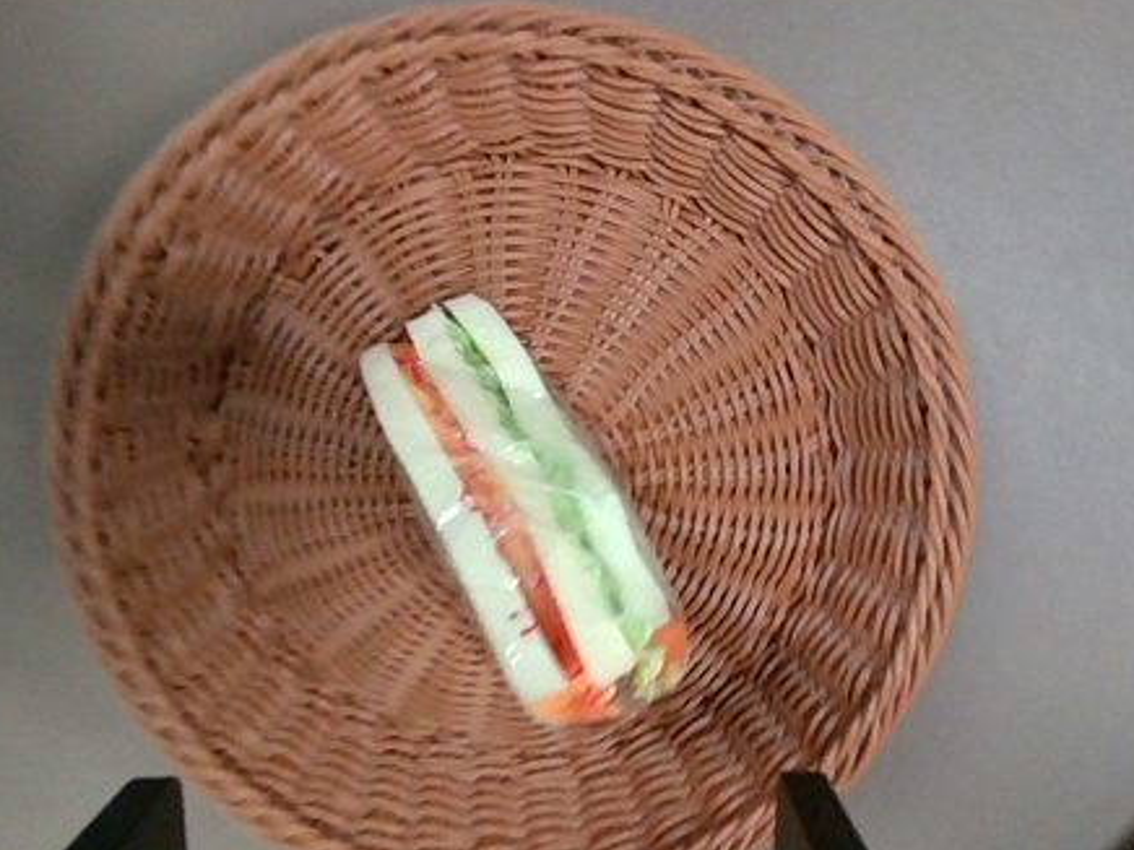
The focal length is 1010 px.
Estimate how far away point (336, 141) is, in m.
0.313
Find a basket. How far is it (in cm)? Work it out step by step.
Pixel: (290, 313)
Endpoints: (50, 458), (974, 458)
Apparent span = 974 - 50 = 924 px
Physical span ≈ 28.9 cm
Distance = focal length * physical span / apparent span = 1010 * 28.9 / 924 = 31.6 cm
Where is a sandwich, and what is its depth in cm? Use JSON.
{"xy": [524, 521], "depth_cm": 27.1}
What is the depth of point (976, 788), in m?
0.394
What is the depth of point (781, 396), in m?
0.349
